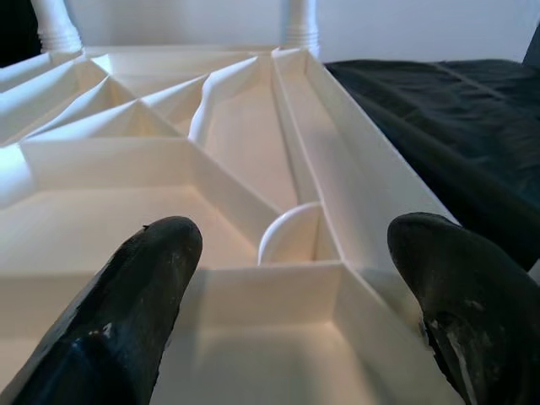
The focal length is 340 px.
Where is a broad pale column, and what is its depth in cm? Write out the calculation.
Location: (56, 31)
Endpoints: (38, 28), (71, 22)
Size in pixels = √((71 - 38)² + (28 - 22)²) = 34 px
Physical size ≈ 3.9 cm
Distance = focal length · physical size / size in pixels = 340 · 3.9 / 34 = 39.0 cm
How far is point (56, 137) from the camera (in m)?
0.19
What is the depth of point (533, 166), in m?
0.26
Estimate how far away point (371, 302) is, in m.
0.10
